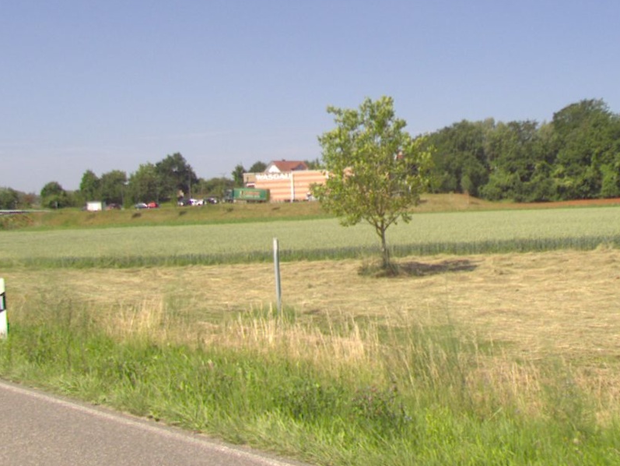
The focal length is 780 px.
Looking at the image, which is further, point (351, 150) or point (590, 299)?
point (351, 150)

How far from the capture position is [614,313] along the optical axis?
59.6 feet

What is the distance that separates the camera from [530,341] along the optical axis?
14.2 m

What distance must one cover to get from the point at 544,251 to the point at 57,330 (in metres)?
29.8

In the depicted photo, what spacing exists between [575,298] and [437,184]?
765cm

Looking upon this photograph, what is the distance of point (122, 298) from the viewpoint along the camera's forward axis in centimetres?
2533

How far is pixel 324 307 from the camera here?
2133 cm

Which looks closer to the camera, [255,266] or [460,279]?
[460,279]

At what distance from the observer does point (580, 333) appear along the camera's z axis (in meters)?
14.7

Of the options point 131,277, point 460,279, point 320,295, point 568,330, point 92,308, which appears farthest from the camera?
point 131,277

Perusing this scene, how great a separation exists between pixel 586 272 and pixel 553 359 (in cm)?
1639

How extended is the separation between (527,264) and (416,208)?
6007mm

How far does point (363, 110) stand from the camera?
2819 cm

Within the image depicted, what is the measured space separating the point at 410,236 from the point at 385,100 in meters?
16.2

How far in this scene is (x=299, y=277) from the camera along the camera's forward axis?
103ft

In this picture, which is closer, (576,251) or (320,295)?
(320,295)

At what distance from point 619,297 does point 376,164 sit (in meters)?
10.2

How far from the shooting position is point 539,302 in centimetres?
2139

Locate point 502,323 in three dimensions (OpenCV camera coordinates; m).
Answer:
(4.19, 1.91, 16.68)

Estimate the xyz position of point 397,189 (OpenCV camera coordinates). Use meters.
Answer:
(3.34, -1.58, 28.85)

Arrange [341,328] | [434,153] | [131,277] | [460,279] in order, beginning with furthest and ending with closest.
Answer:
[131,277], [434,153], [460,279], [341,328]

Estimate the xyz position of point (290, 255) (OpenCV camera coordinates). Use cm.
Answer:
(-90, 108, 3911)

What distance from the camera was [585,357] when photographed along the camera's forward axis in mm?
12360
